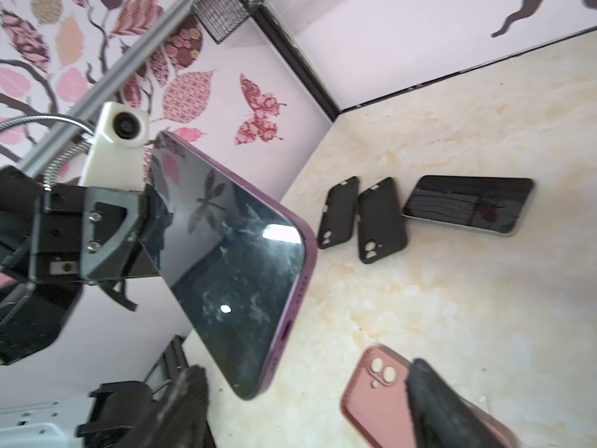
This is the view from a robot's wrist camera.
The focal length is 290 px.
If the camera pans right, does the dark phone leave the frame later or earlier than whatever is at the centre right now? Later.
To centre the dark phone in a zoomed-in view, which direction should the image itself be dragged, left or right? Left.
